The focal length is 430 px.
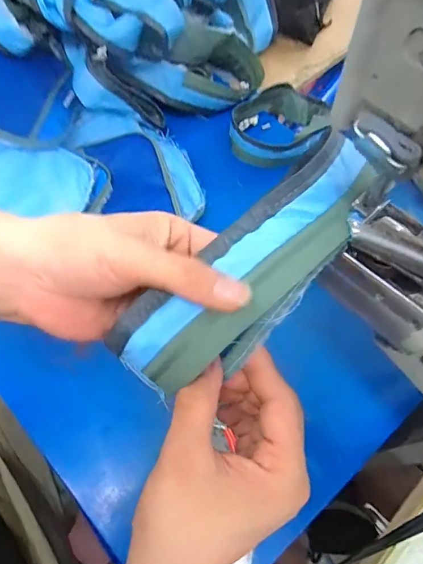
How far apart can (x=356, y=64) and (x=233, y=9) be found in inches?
28.07

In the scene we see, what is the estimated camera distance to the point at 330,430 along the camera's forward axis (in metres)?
0.505

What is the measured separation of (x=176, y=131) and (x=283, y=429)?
1.917ft

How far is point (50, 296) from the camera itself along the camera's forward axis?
23.2 cm

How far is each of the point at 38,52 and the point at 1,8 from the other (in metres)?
0.081

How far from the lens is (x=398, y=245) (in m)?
0.246

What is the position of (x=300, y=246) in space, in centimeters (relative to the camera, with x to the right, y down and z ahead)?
(5.3, -2.0, 25.6)

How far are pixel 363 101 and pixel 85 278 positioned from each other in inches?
6.18

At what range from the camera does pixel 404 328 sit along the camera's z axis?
0.267m

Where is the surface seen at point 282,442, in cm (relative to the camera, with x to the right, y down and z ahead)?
(3.7, 8.5, 21.7)

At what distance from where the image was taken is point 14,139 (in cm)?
56.3

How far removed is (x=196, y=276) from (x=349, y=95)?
0.356 feet

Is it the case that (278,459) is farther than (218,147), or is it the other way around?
(218,147)

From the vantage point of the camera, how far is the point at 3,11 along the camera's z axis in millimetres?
565

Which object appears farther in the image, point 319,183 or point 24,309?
point 319,183

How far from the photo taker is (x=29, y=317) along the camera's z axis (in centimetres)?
24.0

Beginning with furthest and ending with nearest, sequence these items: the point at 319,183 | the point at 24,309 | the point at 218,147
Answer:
1. the point at 218,147
2. the point at 319,183
3. the point at 24,309

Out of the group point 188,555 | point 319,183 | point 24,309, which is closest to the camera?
point 188,555

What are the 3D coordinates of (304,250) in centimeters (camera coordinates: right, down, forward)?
(5.5, -1.7, 25.4)

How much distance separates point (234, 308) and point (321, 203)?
0.096 metres

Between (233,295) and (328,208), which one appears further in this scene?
(328,208)

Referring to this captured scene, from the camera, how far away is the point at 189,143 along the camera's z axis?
720 mm

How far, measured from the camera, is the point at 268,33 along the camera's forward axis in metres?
0.784
